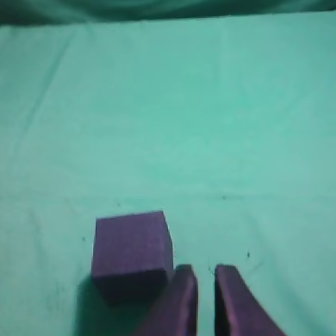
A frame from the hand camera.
<question>Would a 0.07m advance of the TCP along its approach vector fall short of the cube block seen at (131, 252)? (yes/no)</question>
<answer>Yes</answer>
<question>Horizontally speaking, is the cube block seen at (131, 252) right of the tool tip? (yes/no)</question>
<answer>No</answer>
